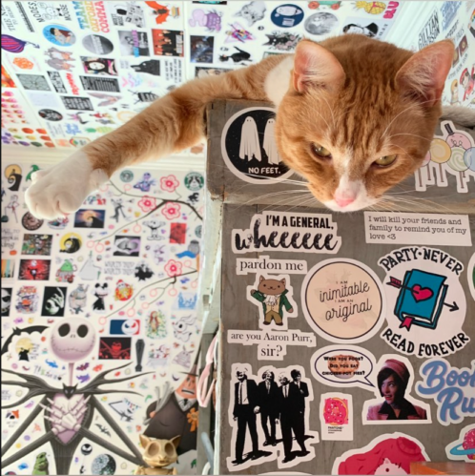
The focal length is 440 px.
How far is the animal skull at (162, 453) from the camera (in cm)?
86.4
